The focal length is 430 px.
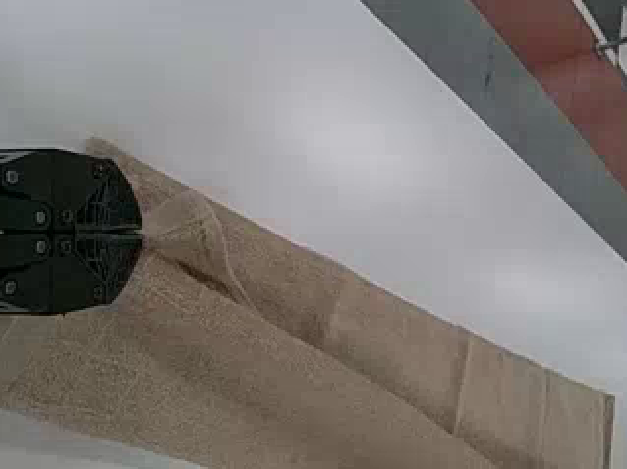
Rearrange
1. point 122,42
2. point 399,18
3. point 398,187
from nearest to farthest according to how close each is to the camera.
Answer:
point 122,42, point 398,187, point 399,18

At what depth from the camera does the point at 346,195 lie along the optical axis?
383 millimetres

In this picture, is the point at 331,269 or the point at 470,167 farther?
the point at 470,167

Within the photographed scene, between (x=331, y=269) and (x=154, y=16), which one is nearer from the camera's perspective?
(x=154, y=16)

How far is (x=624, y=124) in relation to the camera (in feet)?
10.569

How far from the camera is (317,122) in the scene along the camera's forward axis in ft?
1.207

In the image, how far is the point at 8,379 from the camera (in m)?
0.218

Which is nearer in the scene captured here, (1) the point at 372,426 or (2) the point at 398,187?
(1) the point at 372,426

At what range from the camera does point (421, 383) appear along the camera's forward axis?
41.7 centimetres

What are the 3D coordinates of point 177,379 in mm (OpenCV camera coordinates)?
(-87, 94, 268)

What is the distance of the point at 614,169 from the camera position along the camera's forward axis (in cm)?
305.0

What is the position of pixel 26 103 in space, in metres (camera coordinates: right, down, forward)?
(-0.167, -0.077, 0.235)

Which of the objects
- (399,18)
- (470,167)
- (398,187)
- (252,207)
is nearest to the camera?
(252,207)

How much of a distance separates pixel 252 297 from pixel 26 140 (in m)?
0.176

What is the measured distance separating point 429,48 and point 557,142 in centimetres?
117.2

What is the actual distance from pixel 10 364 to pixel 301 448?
0.207 metres

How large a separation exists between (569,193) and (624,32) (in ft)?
5.724

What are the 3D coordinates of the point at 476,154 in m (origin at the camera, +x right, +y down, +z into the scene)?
(0.190, -0.095, 0.511)

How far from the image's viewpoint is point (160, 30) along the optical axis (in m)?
0.287

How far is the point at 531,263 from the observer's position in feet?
1.873

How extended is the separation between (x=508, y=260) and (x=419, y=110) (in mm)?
221

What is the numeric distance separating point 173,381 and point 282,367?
0.249 ft

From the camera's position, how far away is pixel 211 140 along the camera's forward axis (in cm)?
30.6
